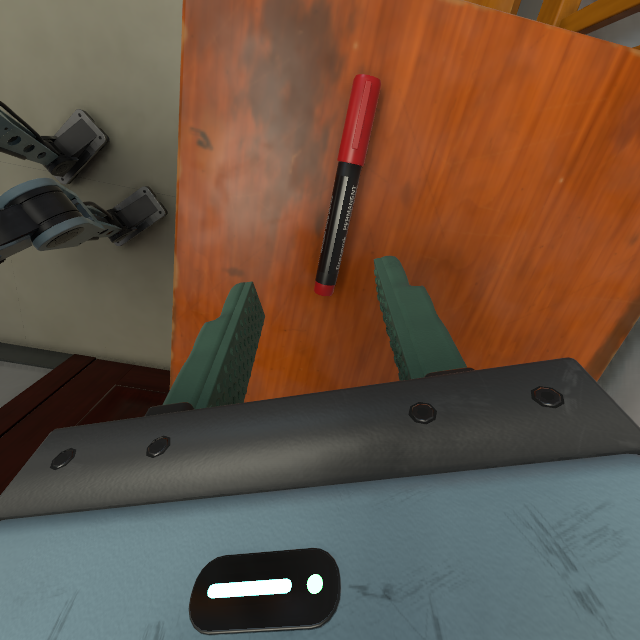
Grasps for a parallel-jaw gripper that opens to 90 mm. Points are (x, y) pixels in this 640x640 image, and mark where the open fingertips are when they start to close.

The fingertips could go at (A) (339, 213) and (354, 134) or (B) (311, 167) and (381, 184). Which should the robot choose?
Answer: B

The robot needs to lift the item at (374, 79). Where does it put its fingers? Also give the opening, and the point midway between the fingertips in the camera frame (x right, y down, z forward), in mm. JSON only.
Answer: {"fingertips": [[315, 192], [368, 204]], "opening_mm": 38, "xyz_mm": [16, -85, 232]}

